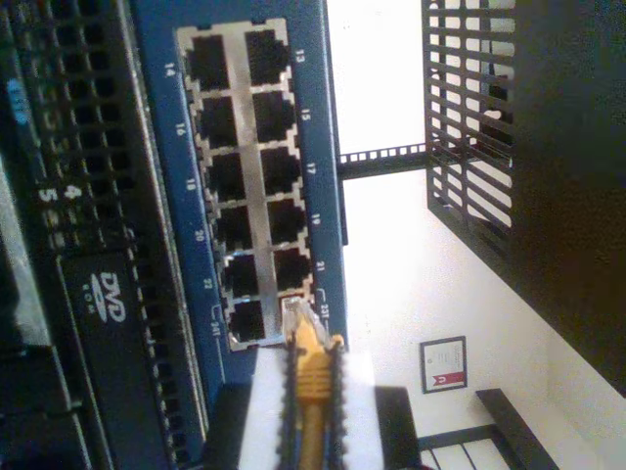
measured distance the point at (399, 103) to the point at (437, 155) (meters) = 0.739
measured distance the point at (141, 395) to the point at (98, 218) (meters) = 0.050
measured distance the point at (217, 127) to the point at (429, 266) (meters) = 2.936
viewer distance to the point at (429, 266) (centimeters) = 302.2
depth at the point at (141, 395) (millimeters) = 160
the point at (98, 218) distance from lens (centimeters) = 14.3
